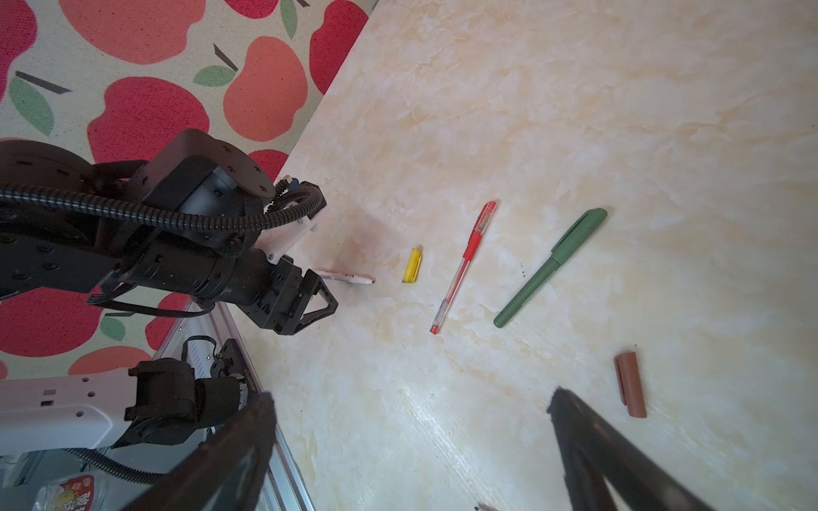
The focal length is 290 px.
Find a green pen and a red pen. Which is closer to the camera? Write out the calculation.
Green pen: pixel (583, 228), depth ≈ 26.1 cm
Red pen: pixel (478, 231), depth ≈ 31.7 cm
Depths: 26.1 < 31.7
Answer: green pen
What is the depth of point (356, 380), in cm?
35.1
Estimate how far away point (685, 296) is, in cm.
22.0
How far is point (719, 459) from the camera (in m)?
0.19
